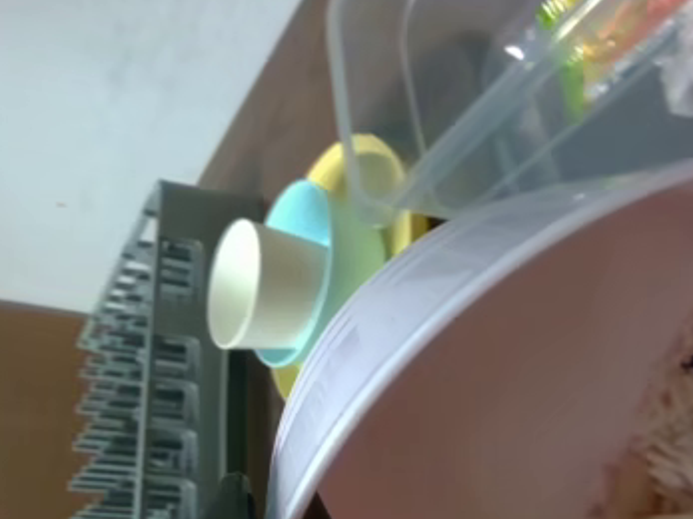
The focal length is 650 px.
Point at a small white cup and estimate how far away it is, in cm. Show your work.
Pixel: (270, 264)
Endpoints: (243, 348), (281, 233)
Size in pixels = √((281 - 243)² + (348 - 233)²) = 121 px
Physical size ≈ 6.7 cm
Depth = focal length × physical size / size in pixels = 650 × 6.7 / 121 = 36.0 cm
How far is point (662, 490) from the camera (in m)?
0.15
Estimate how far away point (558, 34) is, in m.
0.25
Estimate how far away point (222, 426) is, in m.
0.52
